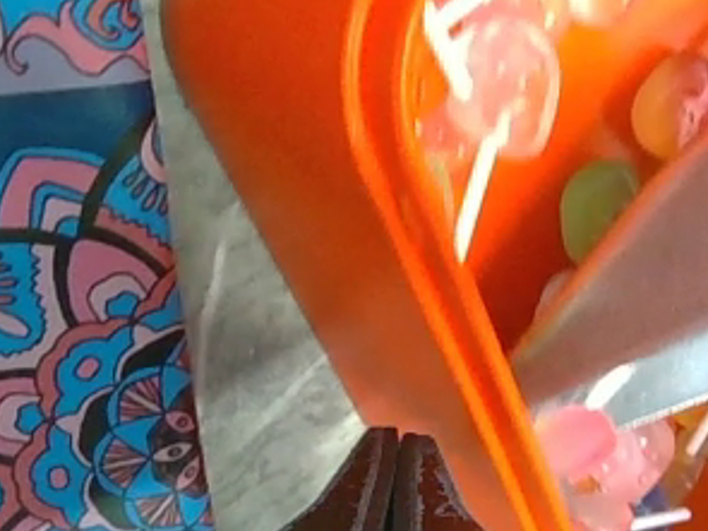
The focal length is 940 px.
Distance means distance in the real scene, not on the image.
A straight line from pixel <649, 212> to pixel <596, 318> would be 0.8 in long.
A straight line from pixel <486, 390> to pixel <274, 342> would be 2.4 in long.
A straight line from pixel <594, 109> to pixel <656, 349> would be 2.4 in long.
Between pixel <656, 349> and pixel <274, 342>, the nearer to the camera turns out to be pixel <656, 349>.
Pixel <296, 510> has a depth from the camera of 7.4 in.
The depth of pixel <649, 212> is 6.3 in.
